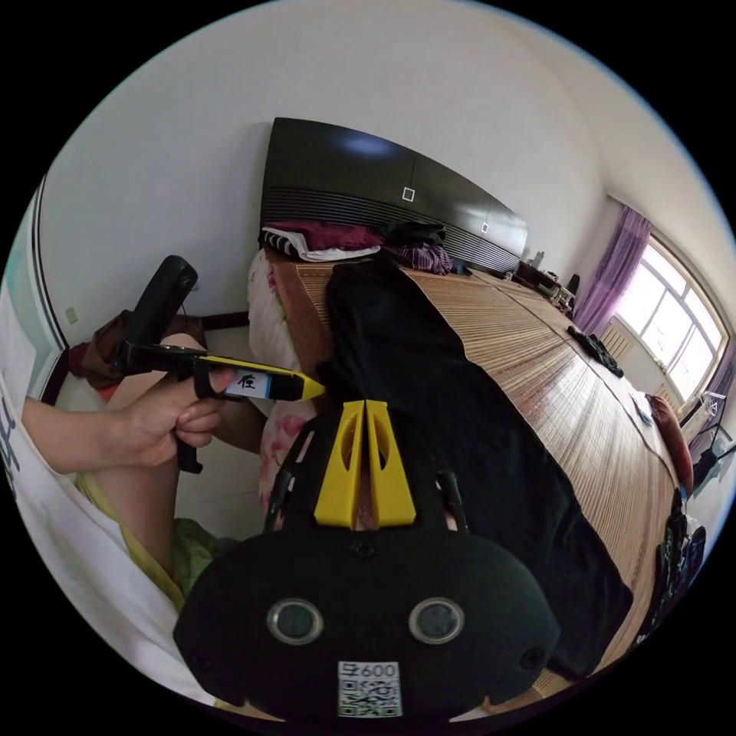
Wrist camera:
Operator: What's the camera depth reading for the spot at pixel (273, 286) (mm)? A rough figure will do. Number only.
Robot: 571
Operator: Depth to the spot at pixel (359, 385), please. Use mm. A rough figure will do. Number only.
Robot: 338
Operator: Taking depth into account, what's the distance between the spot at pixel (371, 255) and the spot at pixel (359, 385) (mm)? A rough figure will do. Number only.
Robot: 786
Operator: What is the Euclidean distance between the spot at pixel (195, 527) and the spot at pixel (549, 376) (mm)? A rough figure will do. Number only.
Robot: 1105
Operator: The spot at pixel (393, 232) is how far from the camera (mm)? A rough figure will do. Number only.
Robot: 1036
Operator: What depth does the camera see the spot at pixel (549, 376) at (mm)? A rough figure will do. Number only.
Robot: 558
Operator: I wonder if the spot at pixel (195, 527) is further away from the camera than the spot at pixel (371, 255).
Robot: Nope
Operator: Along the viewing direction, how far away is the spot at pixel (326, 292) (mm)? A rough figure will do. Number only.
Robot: 536
